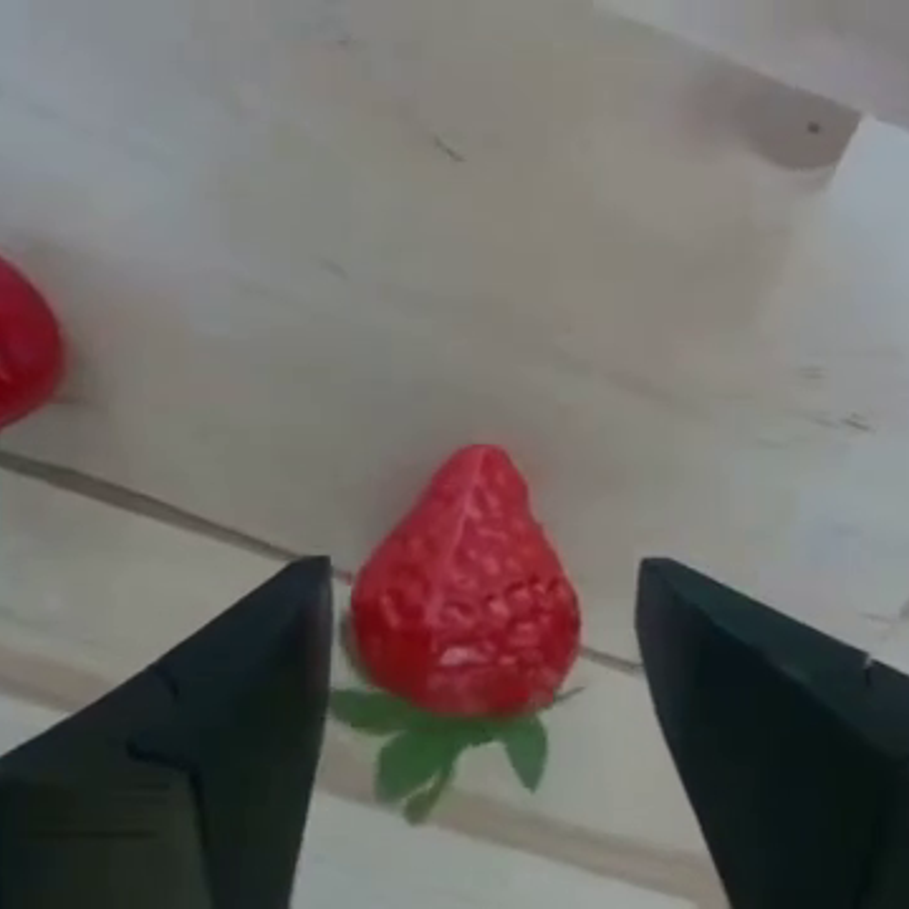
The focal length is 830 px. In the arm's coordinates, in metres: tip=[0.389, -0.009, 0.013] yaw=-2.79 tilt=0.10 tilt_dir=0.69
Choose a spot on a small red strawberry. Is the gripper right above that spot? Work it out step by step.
Small red strawberry: pixel (465, 619)
Going straight down, the gripper lands at: (507, 595)
Offset right in the image ≈ -0.006 m
Offset up in the image ≈ 0.001 m
Image right, in the arm's axes = (cos(yaw), sin(yaw)) = (cos(-2.79), sin(-2.79)) = (-0.939, -0.344)
Image up, in the arm's axes = (-sin(yaw), cos(yaw)) = (0.344, -0.939)
Move = offset right × image right + offset up × image up = -0.006 × (-0.939, -0.344) + 0.001 × (0.344, -0.939) = (0.006, 0.001) m
New position = tip + move = (0.389, -0.009) + (0.006, 0.001) = (0.395, -0.008) m
Length of the move = √(0.006² + 0.001²) = 0.006 m
Lined up (within 0.02 m)? 0.006 < 0.02, so yes
